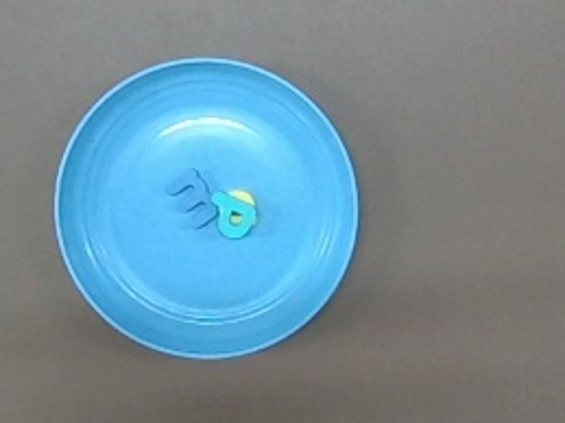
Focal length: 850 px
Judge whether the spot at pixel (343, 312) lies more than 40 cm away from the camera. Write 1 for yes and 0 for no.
1
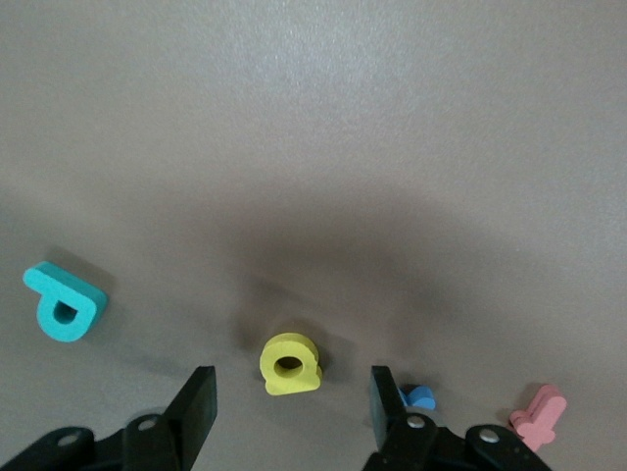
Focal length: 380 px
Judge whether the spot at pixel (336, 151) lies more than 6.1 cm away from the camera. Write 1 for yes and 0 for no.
1
